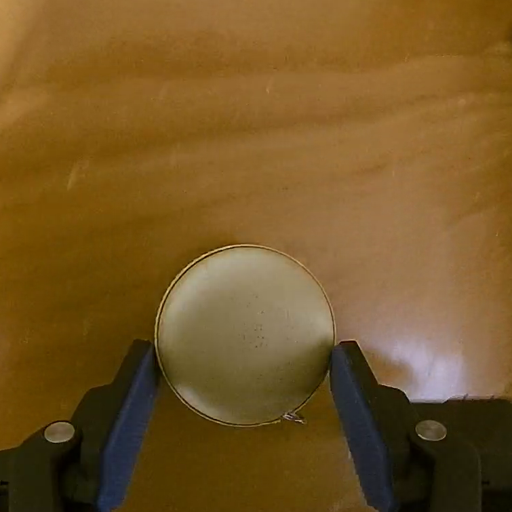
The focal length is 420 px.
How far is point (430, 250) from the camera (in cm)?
16.1
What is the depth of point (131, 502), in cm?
12.1
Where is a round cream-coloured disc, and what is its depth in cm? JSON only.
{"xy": [246, 325], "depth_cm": 11.4}
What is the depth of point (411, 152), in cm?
15.6
